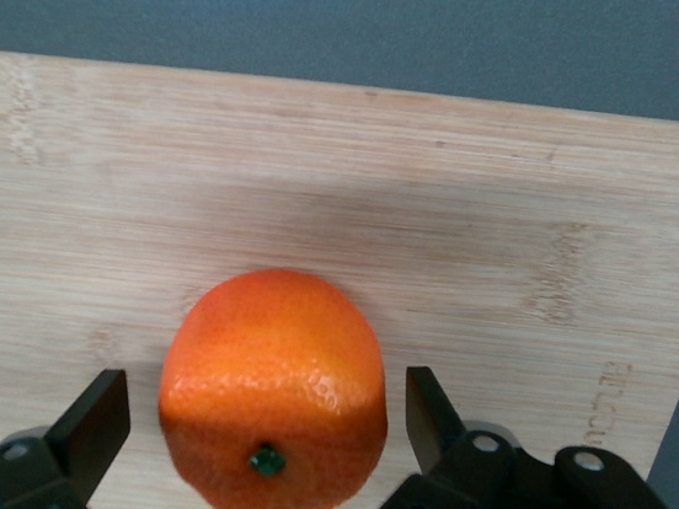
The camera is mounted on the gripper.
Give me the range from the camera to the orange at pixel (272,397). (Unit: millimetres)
119
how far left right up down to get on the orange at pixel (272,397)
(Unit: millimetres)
right 4, then up 21
